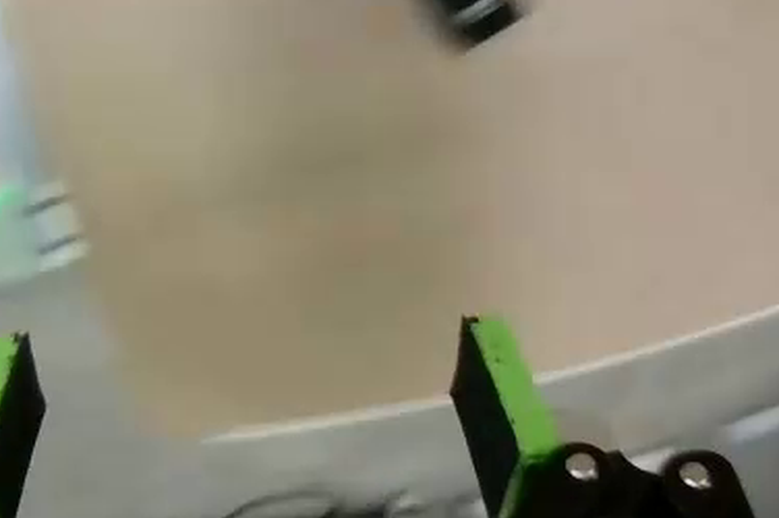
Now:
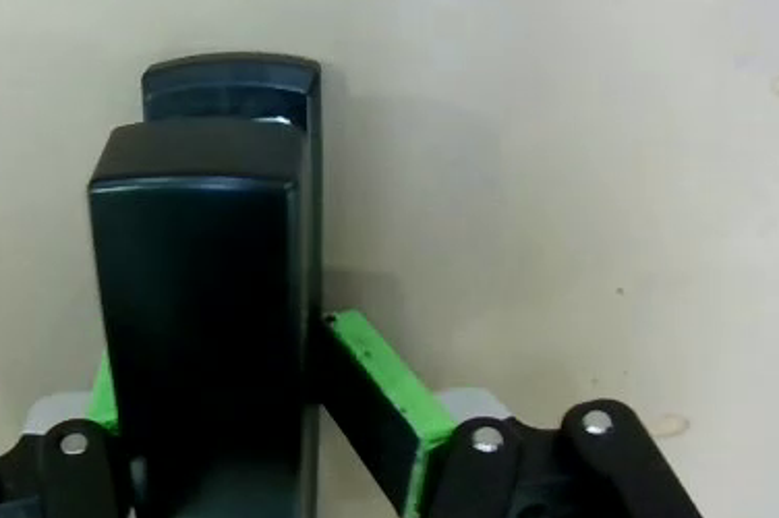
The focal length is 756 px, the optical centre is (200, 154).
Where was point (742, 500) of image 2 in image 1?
out of view
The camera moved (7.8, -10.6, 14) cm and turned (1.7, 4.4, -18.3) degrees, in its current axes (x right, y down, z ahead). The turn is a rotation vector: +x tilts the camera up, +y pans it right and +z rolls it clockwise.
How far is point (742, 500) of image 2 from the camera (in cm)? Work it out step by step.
Same point in image 1: out of view, so can't triangulate
Estimated depth ≈ 13.8 cm
